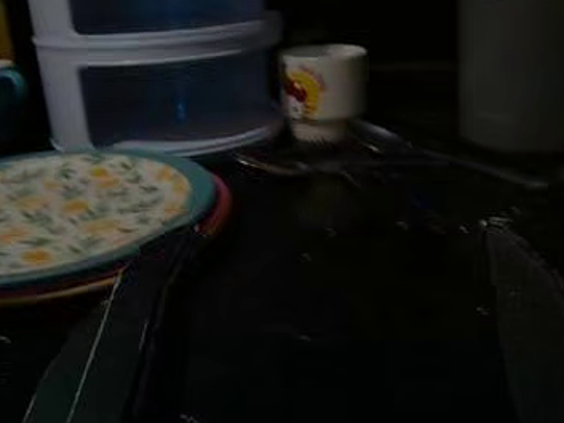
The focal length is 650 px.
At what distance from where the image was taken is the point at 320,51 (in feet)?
2.064

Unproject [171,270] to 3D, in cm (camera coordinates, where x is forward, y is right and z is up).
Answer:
(8.9, -1.5, -0.8)

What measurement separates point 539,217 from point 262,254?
0.608ft

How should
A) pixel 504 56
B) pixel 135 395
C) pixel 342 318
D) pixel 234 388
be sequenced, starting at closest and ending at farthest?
pixel 135 395 → pixel 234 388 → pixel 342 318 → pixel 504 56

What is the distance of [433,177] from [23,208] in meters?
0.295

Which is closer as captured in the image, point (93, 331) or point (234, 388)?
point (93, 331)

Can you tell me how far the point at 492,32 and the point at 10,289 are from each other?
0.401 meters

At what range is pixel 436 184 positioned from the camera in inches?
18.97

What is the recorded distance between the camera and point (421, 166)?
0.520 m

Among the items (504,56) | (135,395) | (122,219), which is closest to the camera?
(135,395)

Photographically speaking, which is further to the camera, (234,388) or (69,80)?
(69,80)

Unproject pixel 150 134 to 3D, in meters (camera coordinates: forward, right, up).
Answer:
(0.582, -0.119, 0.070)

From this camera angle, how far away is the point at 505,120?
532 mm

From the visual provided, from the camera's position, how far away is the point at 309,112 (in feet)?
1.930

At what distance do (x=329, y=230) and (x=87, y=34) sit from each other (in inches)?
10.81

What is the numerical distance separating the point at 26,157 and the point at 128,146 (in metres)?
0.089

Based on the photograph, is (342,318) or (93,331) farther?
(342,318)

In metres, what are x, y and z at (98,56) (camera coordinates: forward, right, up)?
(0.517, -0.150, 0.126)

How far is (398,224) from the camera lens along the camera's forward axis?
1.381 ft

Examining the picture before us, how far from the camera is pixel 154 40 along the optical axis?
1.682 ft

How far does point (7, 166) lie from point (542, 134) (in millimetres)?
426

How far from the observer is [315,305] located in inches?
13.00

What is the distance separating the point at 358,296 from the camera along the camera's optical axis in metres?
0.337
